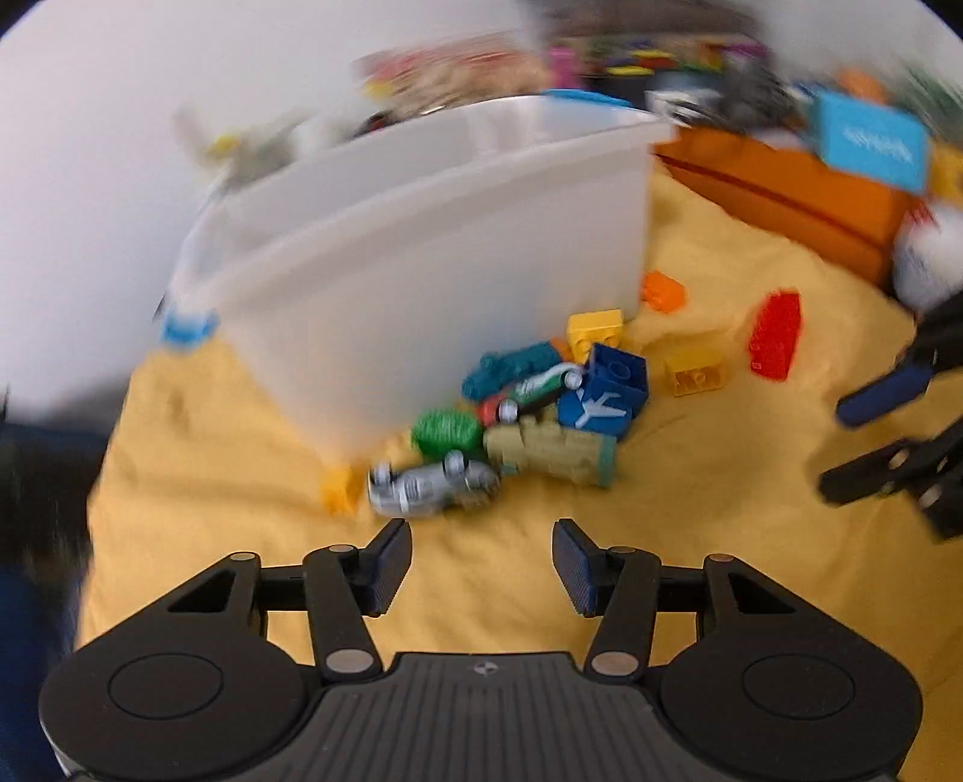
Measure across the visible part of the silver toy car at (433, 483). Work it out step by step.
True size ≈ 6.1 cm
Opposite edges: (368, 495), (497, 473)
Size in the image = √((497 - 368)² + (495 - 473)²) = 131 px
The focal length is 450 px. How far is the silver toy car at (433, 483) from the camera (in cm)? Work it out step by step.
Depth = focal length · true size / size in the image = 450 · 6.1 / 131 = 21.0 cm
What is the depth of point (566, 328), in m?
0.266
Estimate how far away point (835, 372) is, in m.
0.204
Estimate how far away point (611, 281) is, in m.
0.259
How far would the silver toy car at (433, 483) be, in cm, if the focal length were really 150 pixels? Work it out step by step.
Depth = focal length · true size / size in the image = 150 · 6.1 / 131 = 7.0 cm
